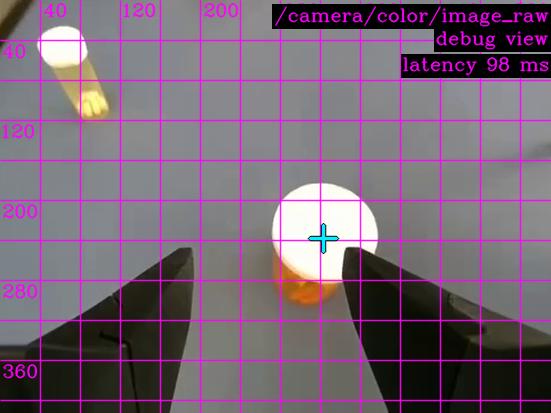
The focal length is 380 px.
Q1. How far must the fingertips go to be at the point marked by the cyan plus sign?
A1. Roughly 56 mm.

